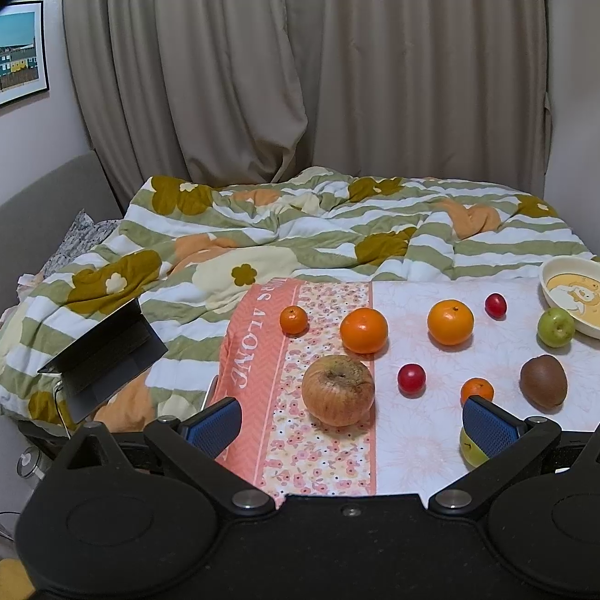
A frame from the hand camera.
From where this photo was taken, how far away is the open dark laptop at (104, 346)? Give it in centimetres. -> Approximately 69.9 cm.
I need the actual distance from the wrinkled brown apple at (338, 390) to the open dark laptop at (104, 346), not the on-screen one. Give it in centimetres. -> Approximately 72.1 cm.
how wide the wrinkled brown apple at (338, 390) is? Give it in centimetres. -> Approximately 7.1 cm.
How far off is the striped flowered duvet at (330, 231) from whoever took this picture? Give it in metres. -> Approximately 1.006 m.
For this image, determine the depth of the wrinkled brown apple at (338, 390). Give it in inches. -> Approximately 12.2 in.
